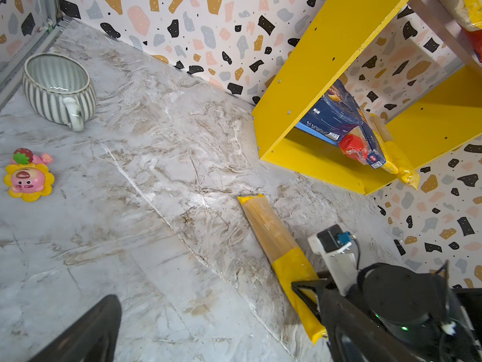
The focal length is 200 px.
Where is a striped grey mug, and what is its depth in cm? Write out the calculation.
Location: (48, 93)
Endpoints: (46, 118), (71, 59)
Size in pixels = sqrt((71 - 46)^2 + (118 - 59)^2) = 64 px
Real size ≈ 10.9 cm
Distance = focal length * real size / size in pixels = 200 * 10.9 / 64 = 34.1 cm
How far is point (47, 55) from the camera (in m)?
0.341
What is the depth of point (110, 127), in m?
0.418
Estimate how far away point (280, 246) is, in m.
0.428
